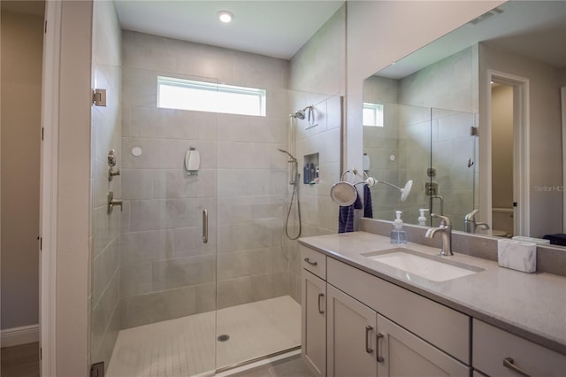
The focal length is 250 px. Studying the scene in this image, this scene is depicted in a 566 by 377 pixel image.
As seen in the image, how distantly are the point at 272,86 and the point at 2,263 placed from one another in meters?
2.97

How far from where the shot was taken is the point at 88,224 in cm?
141

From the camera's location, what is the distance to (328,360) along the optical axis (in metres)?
1.43

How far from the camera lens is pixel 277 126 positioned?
274cm

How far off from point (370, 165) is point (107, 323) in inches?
88.1

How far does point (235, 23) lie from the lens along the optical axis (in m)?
2.38

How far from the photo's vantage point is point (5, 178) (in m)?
2.06

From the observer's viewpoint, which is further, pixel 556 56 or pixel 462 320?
pixel 556 56

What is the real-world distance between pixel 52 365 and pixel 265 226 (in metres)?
1.81

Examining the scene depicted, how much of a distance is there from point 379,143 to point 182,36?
221 centimetres

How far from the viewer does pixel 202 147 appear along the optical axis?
2395 millimetres

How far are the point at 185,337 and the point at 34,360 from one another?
41.6 inches

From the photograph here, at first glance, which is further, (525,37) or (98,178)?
(98,178)

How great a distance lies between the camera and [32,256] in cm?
214

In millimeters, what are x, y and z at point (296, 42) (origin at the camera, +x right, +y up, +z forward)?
(146, 1548, 2707)

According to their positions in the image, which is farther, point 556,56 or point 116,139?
point 116,139

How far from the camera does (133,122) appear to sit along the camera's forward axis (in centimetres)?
219

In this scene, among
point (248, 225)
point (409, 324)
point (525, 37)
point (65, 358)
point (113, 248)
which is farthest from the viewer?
point (248, 225)

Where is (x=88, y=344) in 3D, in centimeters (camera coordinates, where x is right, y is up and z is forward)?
(-108, -87, 142)

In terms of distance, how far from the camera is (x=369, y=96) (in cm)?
193

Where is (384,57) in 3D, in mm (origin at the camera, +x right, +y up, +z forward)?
(714, 926, 1794)

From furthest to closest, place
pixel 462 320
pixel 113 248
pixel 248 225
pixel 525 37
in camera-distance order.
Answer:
1. pixel 248 225
2. pixel 113 248
3. pixel 525 37
4. pixel 462 320

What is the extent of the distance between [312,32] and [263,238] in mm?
2162
